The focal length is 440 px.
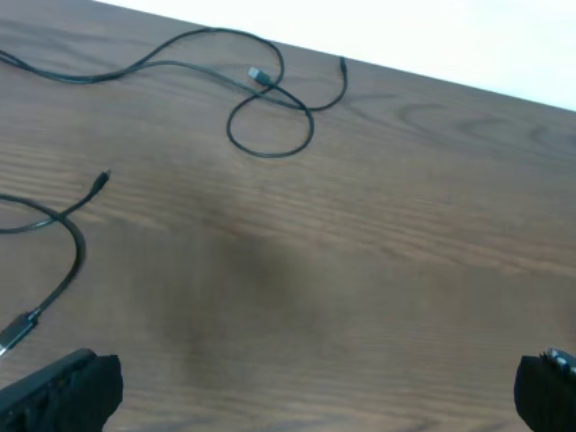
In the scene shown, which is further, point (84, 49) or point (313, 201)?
point (84, 49)

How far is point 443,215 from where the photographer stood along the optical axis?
1.853ft

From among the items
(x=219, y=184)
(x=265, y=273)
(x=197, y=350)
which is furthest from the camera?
(x=219, y=184)

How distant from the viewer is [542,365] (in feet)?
0.267

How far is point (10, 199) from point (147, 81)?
22.1 cm

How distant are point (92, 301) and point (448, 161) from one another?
0.486 m

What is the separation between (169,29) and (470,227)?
50.1cm

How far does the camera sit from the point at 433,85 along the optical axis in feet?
2.317

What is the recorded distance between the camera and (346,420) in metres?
0.407

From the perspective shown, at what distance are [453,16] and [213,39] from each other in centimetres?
35.4

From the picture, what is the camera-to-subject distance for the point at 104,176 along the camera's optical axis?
0.485 m

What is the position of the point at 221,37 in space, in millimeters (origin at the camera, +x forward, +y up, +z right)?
(652, 262, -96)

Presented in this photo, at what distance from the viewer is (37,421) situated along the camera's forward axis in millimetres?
70

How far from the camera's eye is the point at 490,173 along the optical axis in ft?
2.056

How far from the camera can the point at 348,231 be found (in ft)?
1.708

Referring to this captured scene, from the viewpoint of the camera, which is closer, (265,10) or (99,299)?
(99,299)

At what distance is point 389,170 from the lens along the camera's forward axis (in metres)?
0.585

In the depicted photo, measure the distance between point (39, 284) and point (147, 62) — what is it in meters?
0.321

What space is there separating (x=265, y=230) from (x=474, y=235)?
276mm

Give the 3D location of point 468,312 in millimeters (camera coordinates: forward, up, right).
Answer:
(496, -113, 212)

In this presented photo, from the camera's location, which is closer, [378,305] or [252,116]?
[378,305]

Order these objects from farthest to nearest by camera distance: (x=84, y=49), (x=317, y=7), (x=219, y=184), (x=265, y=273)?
(x=317, y=7)
(x=84, y=49)
(x=219, y=184)
(x=265, y=273)

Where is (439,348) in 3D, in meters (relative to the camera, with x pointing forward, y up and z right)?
(0.464, -0.145, 0.165)
